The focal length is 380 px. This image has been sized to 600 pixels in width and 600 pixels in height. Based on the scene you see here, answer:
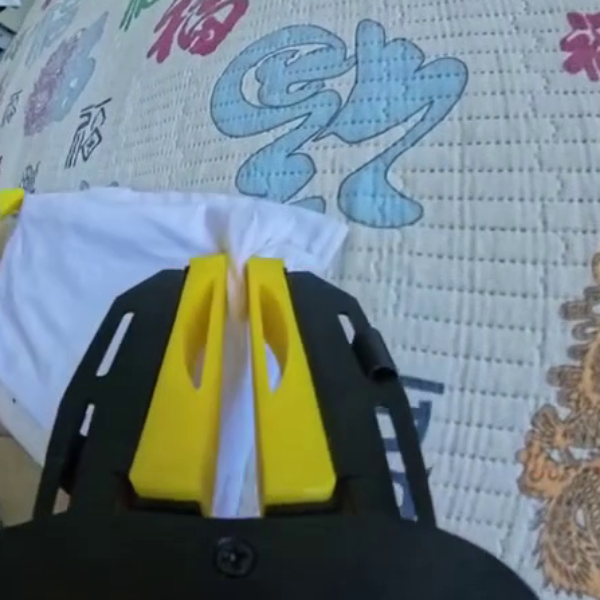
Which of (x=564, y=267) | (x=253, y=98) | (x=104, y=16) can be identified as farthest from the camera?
(x=104, y=16)

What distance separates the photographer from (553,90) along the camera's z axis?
139mm

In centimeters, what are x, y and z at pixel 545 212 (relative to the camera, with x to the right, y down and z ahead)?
(10.4, -3.4, 13.9)

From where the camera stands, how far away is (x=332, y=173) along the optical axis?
0.594ft

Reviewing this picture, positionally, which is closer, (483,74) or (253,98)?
(483,74)

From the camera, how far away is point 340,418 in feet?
0.24

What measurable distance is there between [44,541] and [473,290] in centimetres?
15.7

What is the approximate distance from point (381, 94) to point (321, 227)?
0.254 ft

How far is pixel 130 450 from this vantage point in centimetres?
6.2

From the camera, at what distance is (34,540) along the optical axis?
4.1 cm

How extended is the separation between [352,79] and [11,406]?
0.41m

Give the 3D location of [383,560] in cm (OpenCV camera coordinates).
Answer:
(1.4, 3.9, 4.9)

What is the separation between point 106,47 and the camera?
31.3cm

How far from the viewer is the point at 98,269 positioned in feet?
0.71

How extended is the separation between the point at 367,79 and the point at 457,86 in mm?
48

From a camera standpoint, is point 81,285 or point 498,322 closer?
point 498,322

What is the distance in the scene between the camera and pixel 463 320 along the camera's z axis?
5.87 inches

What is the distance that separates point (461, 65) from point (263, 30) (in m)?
0.14

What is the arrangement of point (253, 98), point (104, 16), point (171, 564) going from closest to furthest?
point (171, 564), point (253, 98), point (104, 16)

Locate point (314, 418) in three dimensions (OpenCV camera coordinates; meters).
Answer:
(0.003, 0.023, 0.074)

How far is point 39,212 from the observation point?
249mm

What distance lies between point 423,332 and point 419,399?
0.03 meters

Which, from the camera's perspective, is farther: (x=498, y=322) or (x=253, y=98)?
(x=253, y=98)
